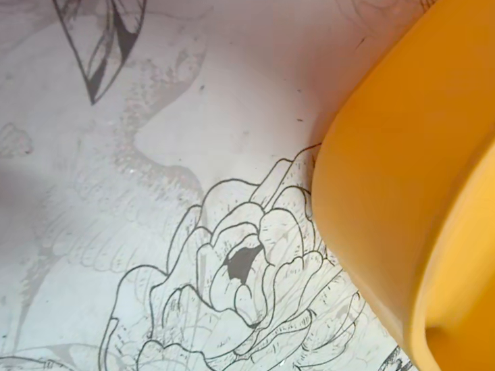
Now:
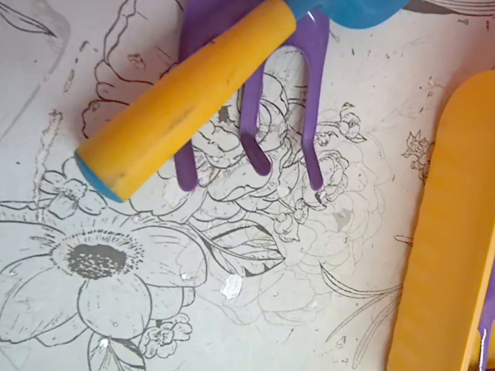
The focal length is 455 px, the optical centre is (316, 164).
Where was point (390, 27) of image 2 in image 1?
out of view
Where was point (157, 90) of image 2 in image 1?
out of view
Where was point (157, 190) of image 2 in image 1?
out of view
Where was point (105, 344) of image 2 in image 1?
out of view
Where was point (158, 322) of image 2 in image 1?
out of view
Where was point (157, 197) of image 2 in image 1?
out of view
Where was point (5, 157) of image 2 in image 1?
out of view
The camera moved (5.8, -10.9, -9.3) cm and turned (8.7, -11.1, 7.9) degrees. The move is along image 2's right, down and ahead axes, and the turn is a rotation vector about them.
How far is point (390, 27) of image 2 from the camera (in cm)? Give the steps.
Same point in image 1: out of view, so can't triangulate
Depth by eye: about 25.3 cm
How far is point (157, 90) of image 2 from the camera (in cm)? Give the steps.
Same point in image 1: out of view, so can't triangulate
Depth by eye: about 17.6 cm
